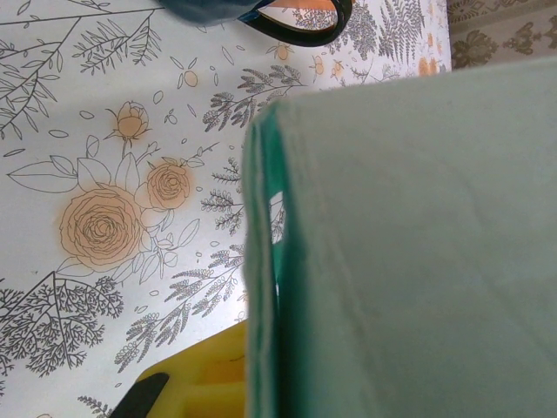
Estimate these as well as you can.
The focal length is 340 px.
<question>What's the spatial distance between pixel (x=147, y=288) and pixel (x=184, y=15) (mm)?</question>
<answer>153 millimeters</answer>
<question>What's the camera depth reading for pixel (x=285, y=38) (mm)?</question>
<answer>207 millimeters</answer>
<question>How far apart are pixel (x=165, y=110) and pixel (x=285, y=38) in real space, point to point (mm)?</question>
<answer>85 millimeters</answer>
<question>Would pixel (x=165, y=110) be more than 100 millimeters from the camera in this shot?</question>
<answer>Yes</answer>
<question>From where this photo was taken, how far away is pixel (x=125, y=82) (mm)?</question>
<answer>173 millimeters</answer>
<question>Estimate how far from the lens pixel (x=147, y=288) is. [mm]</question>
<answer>187 millimeters</answer>
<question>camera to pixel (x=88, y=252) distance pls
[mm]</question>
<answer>163 millimeters</answer>
